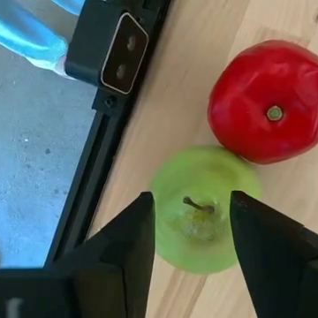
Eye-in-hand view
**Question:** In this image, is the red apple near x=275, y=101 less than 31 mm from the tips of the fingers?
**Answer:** No

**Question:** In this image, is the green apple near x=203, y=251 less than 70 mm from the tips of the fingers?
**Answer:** Yes

